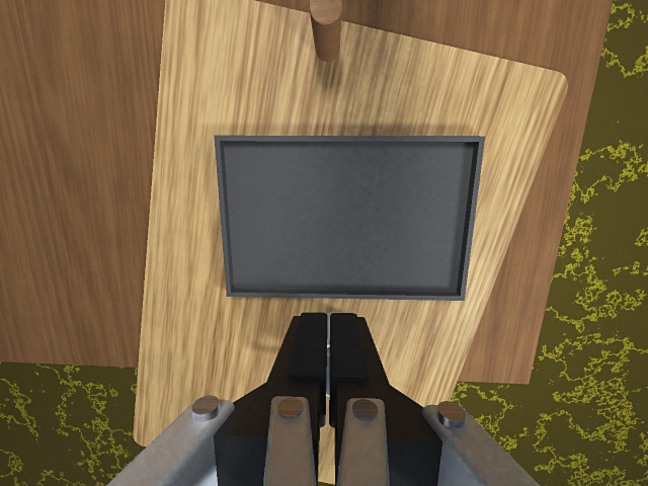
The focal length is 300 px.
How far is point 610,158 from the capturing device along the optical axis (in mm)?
1088

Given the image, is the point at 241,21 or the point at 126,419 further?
the point at 126,419

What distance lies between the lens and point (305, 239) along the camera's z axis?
37.6cm

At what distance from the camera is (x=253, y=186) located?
1.189 ft

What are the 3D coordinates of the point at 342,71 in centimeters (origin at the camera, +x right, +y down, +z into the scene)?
(2.1, -19.1, 33.2)

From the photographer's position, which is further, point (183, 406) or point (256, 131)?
point (183, 406)

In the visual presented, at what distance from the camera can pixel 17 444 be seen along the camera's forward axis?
148.8cm

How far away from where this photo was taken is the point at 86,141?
14.22 inches

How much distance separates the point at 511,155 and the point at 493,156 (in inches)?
0.82

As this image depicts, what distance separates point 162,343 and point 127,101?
315 millimetres

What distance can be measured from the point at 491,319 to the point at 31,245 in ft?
2.029

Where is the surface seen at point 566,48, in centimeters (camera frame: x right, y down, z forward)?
(26.2, -21.1, 32.3)

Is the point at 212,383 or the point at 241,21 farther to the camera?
the point at 212,383

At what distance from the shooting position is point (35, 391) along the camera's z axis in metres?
1.408

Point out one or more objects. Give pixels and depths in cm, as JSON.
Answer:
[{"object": "cylinder", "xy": [326, 27], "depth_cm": 25.1}, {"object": "tray", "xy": [347, 215], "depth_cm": 36.7}]

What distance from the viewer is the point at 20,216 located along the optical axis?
15.20 inches

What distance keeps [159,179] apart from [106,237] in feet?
0.360

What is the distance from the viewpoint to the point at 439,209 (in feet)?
1.188
